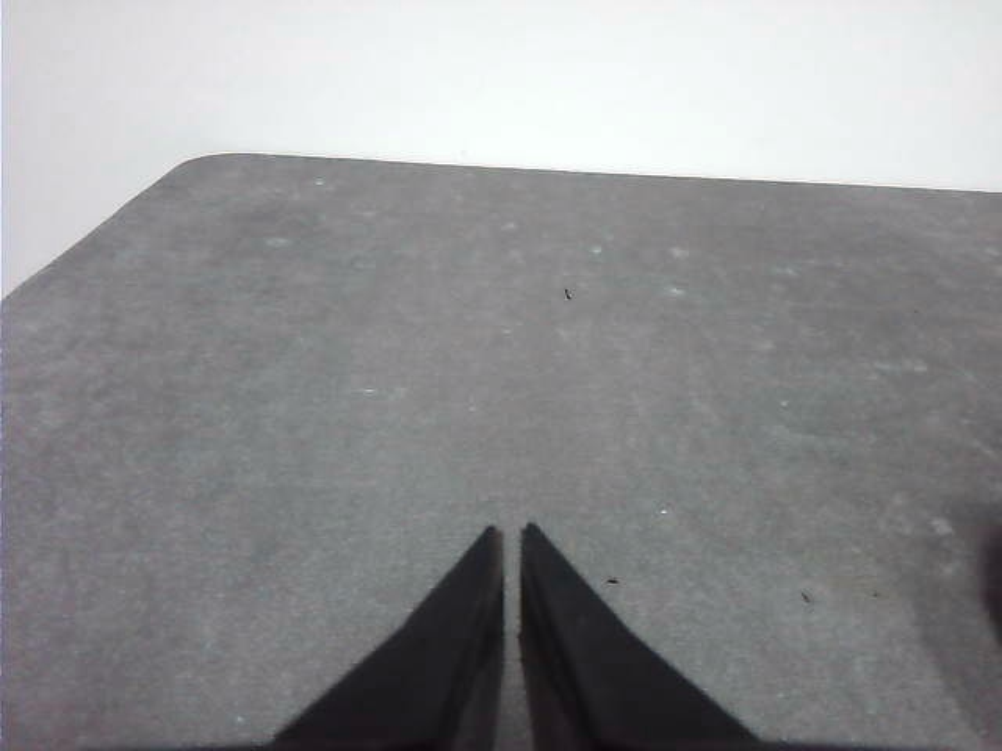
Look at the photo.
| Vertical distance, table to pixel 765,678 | 0 mm |
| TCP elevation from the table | 118 mm |
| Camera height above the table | 209 mm |
